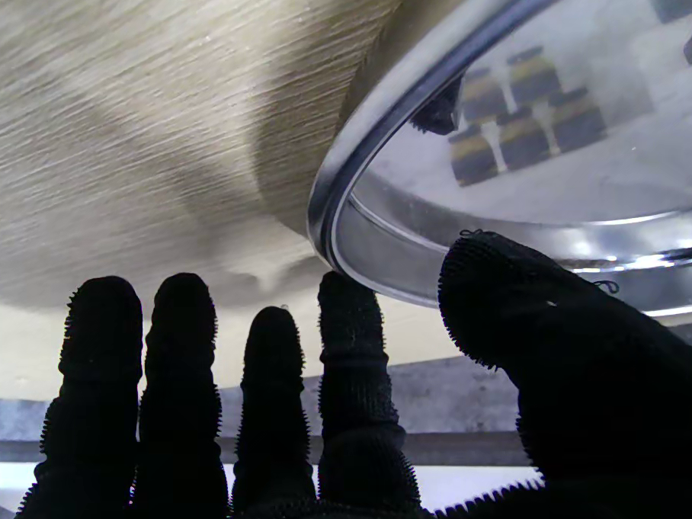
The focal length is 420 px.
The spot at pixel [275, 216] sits 0.116 m from the camera.
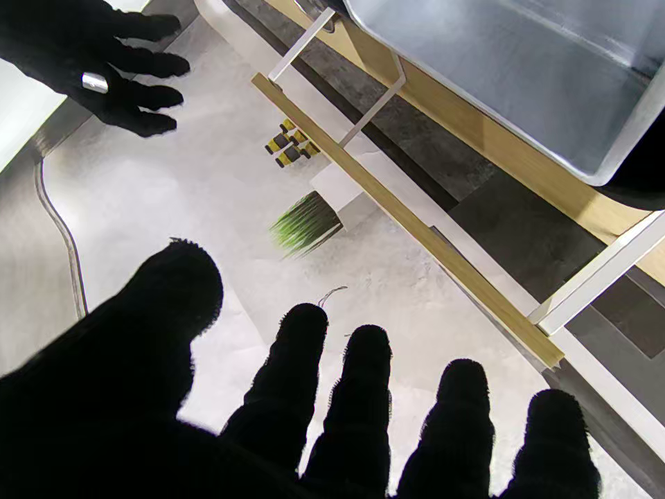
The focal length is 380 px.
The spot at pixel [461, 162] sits 0.585 m from the camera.
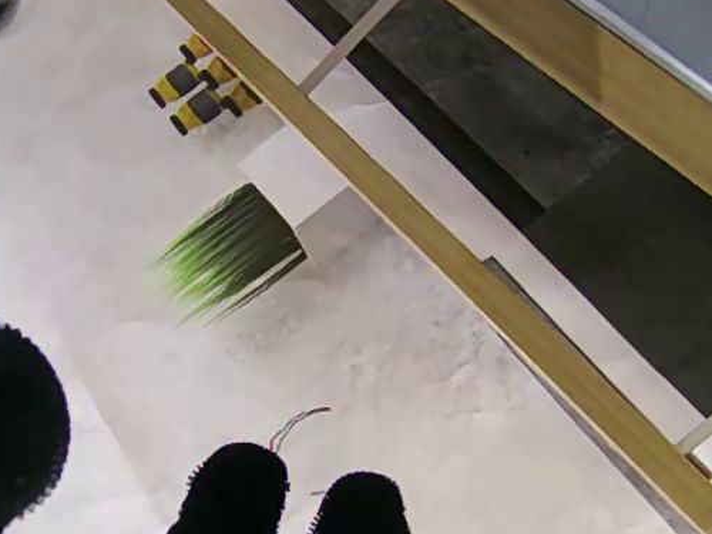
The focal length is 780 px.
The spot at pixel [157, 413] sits 0.625 m from the camera.
